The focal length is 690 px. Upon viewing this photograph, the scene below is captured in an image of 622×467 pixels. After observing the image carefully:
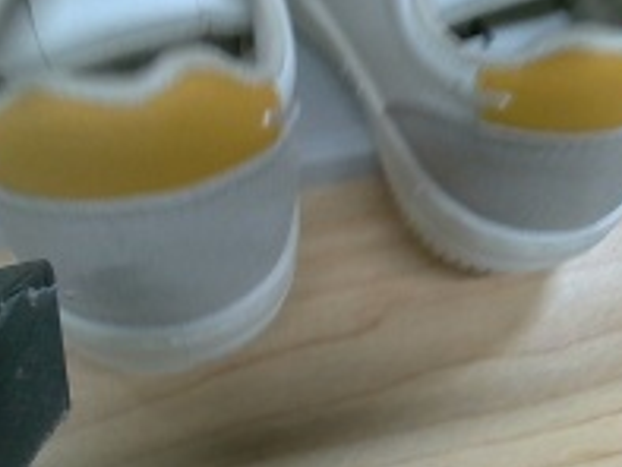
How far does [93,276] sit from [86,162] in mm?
17

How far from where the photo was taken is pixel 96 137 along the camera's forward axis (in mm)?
99

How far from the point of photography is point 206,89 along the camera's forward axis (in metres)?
0.102

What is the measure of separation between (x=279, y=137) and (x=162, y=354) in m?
0.052

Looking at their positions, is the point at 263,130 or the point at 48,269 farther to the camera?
the point at 263,130

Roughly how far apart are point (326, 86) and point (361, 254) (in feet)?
0.165

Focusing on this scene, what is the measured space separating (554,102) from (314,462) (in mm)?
95

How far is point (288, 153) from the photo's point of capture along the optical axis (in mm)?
123

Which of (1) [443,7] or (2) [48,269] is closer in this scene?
(2) [48,269]

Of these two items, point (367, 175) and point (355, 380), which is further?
point (367, 175)

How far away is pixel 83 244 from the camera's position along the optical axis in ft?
0.343

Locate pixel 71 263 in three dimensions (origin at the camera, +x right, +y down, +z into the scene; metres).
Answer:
(-0.035, 0.004, 0.101)

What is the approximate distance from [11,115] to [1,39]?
0.132 feet

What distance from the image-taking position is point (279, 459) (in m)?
0.159

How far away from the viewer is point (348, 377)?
6.65 inches

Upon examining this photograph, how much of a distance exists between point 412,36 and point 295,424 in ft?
0.303

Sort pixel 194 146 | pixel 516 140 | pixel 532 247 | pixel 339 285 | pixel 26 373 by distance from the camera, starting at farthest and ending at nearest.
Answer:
pixel 339 285 → pixel 532 247 → pixel 516 140 → pixel 194 146 → pixel 26 373

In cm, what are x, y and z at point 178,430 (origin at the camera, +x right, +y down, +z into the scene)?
(-3.1, 4.6, 16.0)

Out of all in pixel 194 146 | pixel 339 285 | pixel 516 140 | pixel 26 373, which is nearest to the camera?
pixel 26 373

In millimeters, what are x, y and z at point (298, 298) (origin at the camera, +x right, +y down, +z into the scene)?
(-3, 17, 177)

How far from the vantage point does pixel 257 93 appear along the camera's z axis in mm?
108

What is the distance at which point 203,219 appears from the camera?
11.3cm

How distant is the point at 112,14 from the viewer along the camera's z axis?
0.437 ft
